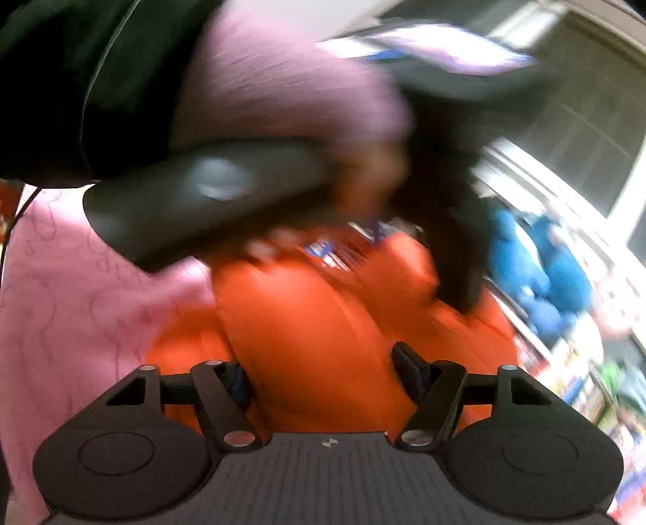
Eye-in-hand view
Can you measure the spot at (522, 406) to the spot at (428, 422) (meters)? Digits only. 0.026
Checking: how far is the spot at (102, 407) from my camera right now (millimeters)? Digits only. 56
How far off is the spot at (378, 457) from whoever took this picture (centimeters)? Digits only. 5.1
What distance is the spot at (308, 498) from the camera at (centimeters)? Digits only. 4.1
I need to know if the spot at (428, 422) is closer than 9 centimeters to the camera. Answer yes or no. Yes
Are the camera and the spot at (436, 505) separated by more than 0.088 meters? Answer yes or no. No
